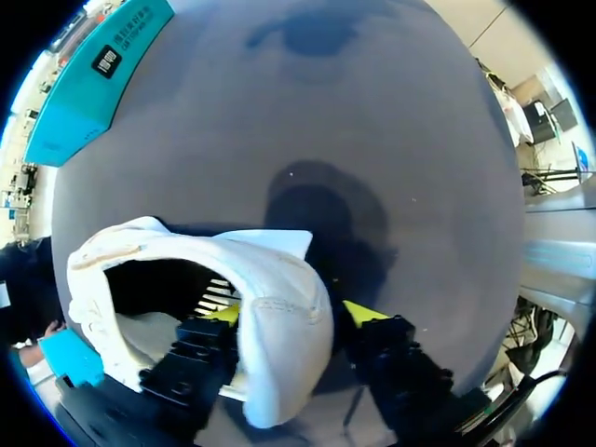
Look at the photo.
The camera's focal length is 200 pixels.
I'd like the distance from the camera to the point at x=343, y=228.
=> 15.5 centimetres
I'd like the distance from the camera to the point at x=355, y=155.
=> 15.5 centimetres
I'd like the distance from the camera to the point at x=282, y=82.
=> 15.7 centimetres
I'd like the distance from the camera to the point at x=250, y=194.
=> 15.8 centimetres
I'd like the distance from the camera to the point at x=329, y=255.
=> 15.6 centimetres
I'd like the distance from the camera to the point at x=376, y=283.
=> 15.4 centimetres
